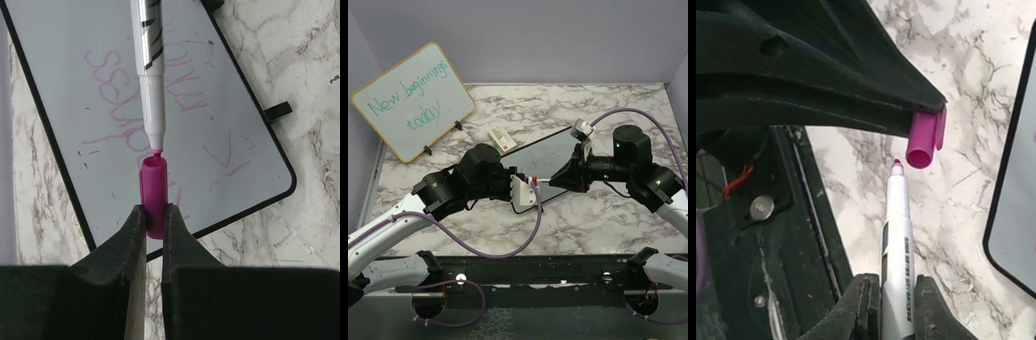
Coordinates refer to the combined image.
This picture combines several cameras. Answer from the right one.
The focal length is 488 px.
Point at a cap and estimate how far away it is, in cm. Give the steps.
Location: (924, 137)
Edges: (908, 134), (944, 139)
Span in the image = sqrt((944 - 908)^2 + (139 - 134)^2) = 36 px
Real span: about 1.5 cm
Depth = focal length * real span / span in the image = 488 * 1.5 / 36 = 20.3 cm
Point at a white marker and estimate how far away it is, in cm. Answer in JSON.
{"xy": [896, 231], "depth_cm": 15.9}
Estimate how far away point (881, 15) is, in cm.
56.7
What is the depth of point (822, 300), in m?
0.465
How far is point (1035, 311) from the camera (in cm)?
39.5
